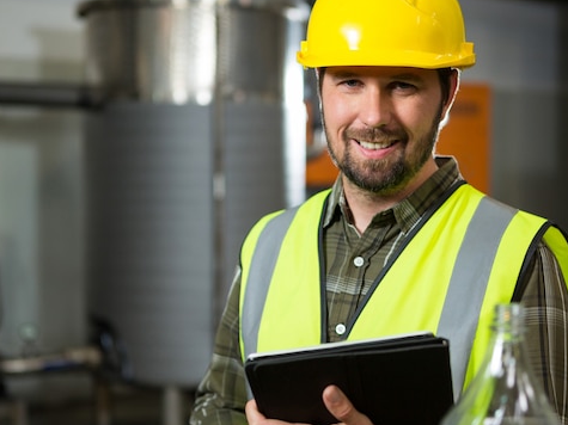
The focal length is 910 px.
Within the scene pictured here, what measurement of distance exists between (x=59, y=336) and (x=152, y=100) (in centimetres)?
164

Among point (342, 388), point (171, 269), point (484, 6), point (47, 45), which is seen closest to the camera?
point (342, 388)

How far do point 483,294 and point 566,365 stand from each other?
15cm

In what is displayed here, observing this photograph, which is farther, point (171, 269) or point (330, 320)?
point (171, 269)

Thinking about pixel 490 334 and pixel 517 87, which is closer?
pixel 490 334

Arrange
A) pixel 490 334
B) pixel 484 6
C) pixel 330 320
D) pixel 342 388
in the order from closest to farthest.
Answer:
pixel 490 334 < pixel 342 388 < pixel 330 320 < pixel 484 6

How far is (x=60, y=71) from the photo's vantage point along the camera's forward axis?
16.6 ft

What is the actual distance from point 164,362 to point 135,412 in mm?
906

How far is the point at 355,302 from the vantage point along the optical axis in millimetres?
1446

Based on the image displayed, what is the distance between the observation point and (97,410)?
465 centimetres

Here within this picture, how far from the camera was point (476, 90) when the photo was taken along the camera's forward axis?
6805 millimetres

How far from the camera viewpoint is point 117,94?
432cm

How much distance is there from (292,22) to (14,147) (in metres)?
1.70

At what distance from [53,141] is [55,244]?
0.57m

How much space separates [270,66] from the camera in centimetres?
432

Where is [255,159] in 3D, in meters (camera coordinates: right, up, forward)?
(-0.13, 0.25, 4.27)

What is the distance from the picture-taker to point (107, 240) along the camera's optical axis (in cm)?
440

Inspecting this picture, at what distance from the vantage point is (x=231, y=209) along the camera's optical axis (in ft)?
13.9

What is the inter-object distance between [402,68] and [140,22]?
3008mm

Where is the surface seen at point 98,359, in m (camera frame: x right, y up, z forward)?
(-0.90, -0.72, 4.48)

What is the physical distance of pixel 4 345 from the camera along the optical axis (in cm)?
497

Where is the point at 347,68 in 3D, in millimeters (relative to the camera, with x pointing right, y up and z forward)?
(98, 224, 1417)

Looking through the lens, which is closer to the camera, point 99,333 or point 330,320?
point 330,320
